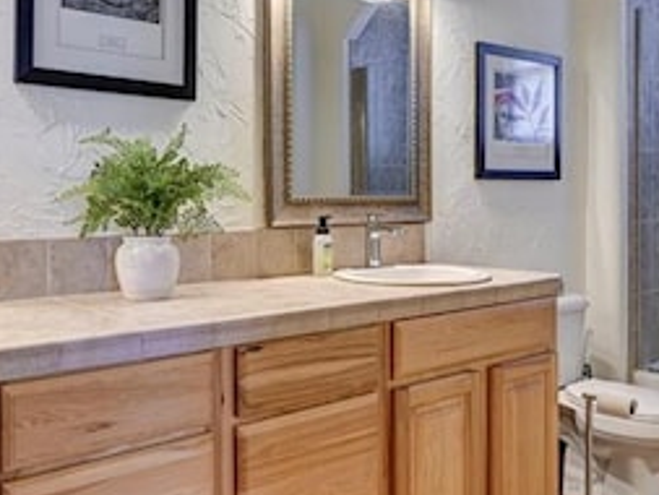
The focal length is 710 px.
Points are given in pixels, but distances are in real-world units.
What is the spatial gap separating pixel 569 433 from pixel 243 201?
139 centimetres

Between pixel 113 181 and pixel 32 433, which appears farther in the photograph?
pixel 113 181

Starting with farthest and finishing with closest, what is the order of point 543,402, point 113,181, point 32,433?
point 543,402
point 113,181
point 32,433

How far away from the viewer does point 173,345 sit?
4.34 feet

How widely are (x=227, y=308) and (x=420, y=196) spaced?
3.80 ft

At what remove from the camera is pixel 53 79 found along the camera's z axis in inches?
64.2

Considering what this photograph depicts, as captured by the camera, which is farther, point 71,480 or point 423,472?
point 423,472

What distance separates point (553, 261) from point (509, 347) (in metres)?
1.19

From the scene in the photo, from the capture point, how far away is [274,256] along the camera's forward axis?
2.09 metres

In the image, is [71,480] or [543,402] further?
[543,402]

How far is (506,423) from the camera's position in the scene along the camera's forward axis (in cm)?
199

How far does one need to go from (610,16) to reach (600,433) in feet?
5.74

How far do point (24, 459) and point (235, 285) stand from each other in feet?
2.69

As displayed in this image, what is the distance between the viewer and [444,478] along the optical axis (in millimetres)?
1848

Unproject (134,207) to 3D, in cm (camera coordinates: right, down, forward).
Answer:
(-44, -10, 159)

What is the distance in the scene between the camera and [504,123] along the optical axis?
9.15 ft

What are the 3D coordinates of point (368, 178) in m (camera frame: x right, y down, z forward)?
(0.12, -0.24, 2.34)

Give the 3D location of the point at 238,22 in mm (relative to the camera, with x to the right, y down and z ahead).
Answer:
(-262, -647, 1976)

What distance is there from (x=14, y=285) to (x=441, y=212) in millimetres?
1512

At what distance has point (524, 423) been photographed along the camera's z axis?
206 centimetres

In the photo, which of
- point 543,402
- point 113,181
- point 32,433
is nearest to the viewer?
point 32,433

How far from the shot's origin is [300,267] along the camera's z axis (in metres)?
2.15

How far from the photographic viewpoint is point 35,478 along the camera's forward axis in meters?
1.18
